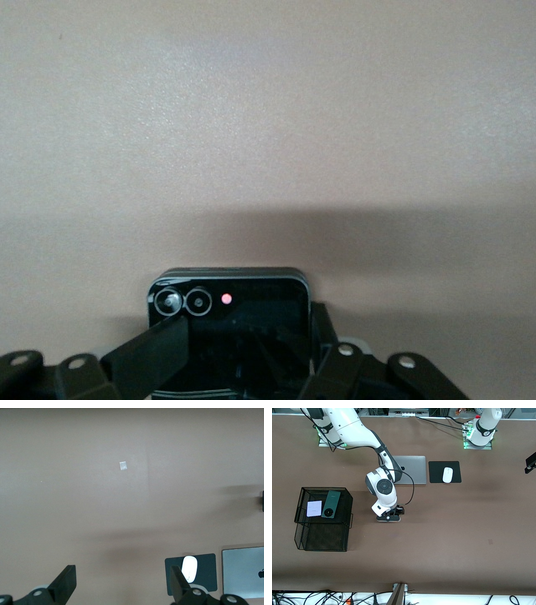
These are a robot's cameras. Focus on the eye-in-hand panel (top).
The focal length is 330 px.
**How far do I need to slide sideways to line up with the black phone @ (229, 321)?**
7 millimeters left

**depth of the black phone @ (229, 321)
A. 79 millimeters
B. 141 millimeters**
B

